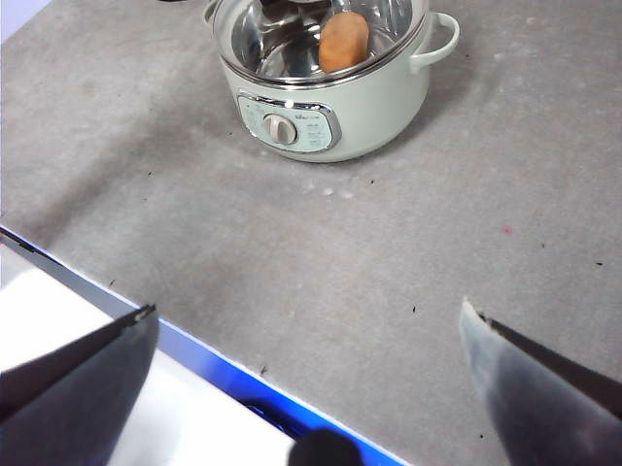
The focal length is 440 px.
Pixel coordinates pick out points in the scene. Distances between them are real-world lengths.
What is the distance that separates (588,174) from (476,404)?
0.281 meters

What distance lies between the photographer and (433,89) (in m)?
0.578

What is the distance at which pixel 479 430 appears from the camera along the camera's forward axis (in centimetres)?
37.8

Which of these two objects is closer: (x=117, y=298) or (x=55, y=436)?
(x=55, y=436)

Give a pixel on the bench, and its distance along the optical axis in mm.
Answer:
(389, 273), 463 mm

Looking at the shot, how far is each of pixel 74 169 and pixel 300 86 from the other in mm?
375

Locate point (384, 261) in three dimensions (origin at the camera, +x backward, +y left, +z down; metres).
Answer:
(-0.471, -0.071, 0.033)

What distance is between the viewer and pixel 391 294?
1.482ft

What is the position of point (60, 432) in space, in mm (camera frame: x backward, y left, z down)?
(-85, 50, 39)

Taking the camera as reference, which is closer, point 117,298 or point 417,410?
point 417,410

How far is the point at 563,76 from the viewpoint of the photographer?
0.553 meters

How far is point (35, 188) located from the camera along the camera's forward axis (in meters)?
0.608

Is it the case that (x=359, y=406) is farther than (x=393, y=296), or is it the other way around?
(x=393, y=296)

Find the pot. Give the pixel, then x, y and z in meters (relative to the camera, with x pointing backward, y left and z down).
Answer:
(330, 107), at (-0.445, -0.012, -0.126)

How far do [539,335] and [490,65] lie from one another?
0.362 m

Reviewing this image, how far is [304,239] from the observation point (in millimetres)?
501

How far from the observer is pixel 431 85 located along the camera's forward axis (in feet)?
1.912

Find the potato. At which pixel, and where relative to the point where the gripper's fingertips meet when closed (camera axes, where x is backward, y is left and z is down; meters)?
(344, 41), offset (-0.374, -0.030, -0.246)

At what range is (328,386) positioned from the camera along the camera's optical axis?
416 millimetres

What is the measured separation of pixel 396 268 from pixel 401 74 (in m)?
0.202
